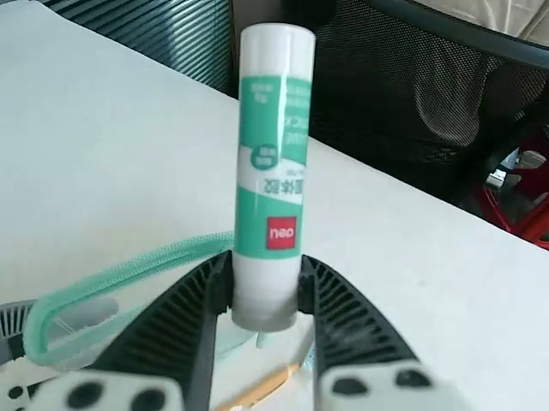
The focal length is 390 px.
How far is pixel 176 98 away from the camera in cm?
53.5

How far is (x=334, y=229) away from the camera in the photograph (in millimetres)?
453

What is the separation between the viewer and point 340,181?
19.42 inches

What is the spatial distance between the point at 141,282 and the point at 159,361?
0.326m

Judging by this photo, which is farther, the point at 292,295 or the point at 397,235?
the point at 397,235

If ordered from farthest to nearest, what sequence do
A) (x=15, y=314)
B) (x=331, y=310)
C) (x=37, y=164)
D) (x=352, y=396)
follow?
(x=37, y=164), (x=15, y=314), (x=331, y=310), (x=352, y=396)

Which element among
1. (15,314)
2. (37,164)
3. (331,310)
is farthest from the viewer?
(37,164)

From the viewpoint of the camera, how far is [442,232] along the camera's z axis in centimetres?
47.3

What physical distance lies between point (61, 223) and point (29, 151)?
0.372 ft

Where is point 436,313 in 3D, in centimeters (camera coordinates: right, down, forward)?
(16.4, 11.6, 41.5)

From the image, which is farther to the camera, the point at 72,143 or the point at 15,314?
the point at 72,143

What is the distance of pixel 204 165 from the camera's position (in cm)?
47.5

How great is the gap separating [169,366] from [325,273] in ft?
0.183

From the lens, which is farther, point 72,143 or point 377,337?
point 72,143

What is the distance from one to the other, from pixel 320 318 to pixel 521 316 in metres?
0.421

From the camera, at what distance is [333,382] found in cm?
7.9

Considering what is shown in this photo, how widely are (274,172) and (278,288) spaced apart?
0.038 m

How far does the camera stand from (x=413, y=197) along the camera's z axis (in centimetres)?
49.7

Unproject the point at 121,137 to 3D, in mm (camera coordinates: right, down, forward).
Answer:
(-201, -86, 484)

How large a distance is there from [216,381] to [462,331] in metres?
0.257

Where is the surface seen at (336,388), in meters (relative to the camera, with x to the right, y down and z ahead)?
(0.011, 0.036, 0.077)

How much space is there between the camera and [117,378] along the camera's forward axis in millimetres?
76

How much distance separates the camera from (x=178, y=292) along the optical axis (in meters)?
0.111
